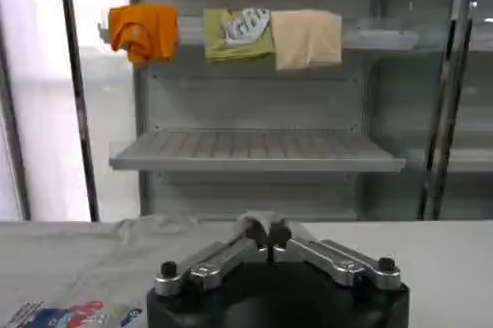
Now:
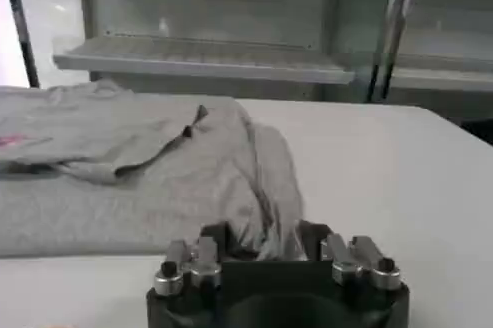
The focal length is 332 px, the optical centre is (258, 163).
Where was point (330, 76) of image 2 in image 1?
[380, 164]
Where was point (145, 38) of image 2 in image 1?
[191, 131]
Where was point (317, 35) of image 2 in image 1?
[359, 118]
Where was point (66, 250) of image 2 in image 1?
out of view
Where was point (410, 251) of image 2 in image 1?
out of view
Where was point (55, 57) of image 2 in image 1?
[110, 160]
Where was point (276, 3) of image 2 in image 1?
[316, 91]
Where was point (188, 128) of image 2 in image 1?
hidden
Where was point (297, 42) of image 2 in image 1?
[339, 126]
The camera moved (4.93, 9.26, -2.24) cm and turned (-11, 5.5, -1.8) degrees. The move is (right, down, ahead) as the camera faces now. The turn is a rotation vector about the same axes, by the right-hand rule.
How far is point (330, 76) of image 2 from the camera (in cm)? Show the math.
Match in image 1: (380, 164)
Lens distortion: small
With the camera's turn undone = (380, 164) rotated by (11, -5.5, 1.8) degrees = (347, 104)
Shift in y = 104 - 76 = 28 px
Pixels from centre = 104 - 163 = -59 px
Depth = (focal length · move down - pixels from centre · move ahead) / shift = (332 · 9.26 - (-59) · (-2.24)) / 28 = (3074.32 - 132.16) / 28 = 2942.16 / 28 = 105.1 cm
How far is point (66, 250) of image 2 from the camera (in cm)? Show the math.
Match in image 1: out of view, so can't triangulate
Depth ≈ 20.6 cm
